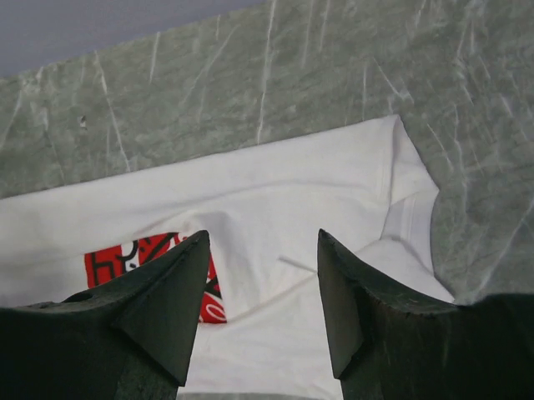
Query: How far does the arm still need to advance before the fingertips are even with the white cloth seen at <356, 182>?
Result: Estimated 16.0 centimeters.
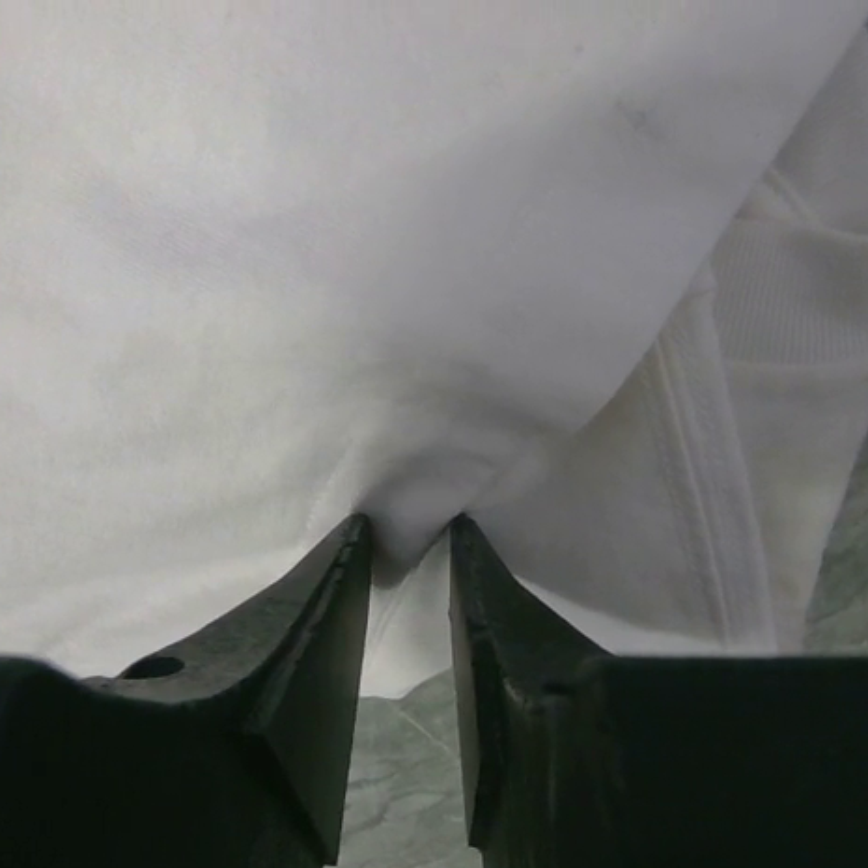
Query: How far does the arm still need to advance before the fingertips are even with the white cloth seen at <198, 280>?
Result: Estimated 1.5 centimeters.
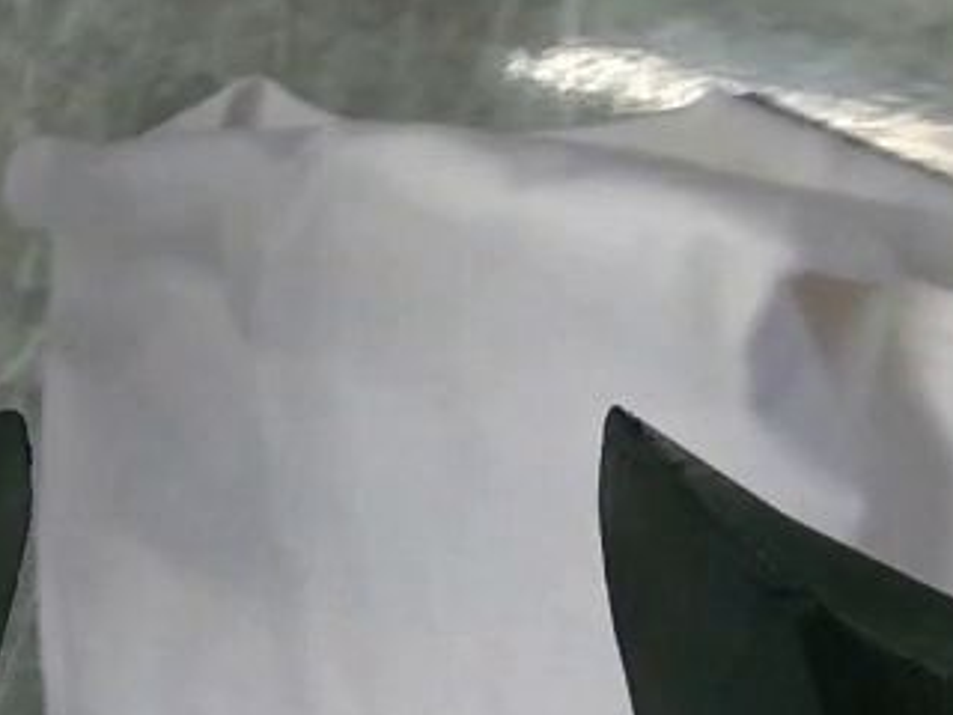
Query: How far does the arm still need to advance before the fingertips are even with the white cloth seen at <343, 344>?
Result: Estimated 10.5 centimeters.
